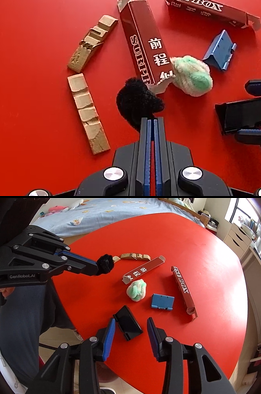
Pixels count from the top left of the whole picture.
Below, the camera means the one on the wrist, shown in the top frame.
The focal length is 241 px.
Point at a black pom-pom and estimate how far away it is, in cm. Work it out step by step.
Position in the image: (138, 102)
Opposite edges: (123, 117), (150, 89)
Size in pixels = √((150 - 123)² + (117 - 89)²) = 39 px
Actual size ≈ 2.1 cm
Distance = focal length · actual size / size in pixels = 241 · 2.1 / 39 = 13.0 cm
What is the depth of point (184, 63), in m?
0.172
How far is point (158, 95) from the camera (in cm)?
17.4
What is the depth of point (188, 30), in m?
0.210
